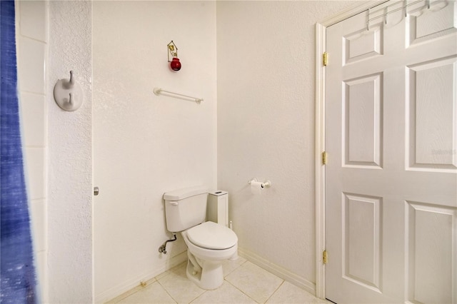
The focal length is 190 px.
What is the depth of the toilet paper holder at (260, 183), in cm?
165.7
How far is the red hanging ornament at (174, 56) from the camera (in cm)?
166.6
